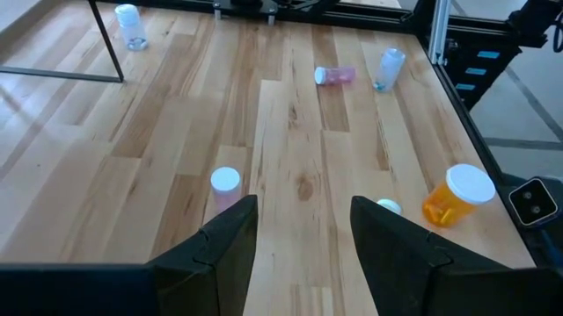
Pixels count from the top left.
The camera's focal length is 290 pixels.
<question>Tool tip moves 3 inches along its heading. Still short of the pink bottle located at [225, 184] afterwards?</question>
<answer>yes</answer>
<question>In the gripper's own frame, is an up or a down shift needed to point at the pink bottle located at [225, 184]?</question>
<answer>down</answer>
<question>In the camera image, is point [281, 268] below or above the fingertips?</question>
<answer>below</answer>
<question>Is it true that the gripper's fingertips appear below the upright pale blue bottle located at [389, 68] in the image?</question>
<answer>yes</answer>
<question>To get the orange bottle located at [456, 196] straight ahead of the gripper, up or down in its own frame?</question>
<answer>down</answer>
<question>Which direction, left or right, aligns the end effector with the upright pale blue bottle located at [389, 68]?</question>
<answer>right</answer>
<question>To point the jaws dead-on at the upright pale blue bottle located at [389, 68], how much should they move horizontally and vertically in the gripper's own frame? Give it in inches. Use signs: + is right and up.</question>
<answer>(5.9, 1.6)</answer>
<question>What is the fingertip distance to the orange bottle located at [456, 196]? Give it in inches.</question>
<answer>9.1</answer>
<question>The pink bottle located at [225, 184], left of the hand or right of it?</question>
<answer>left</answer>
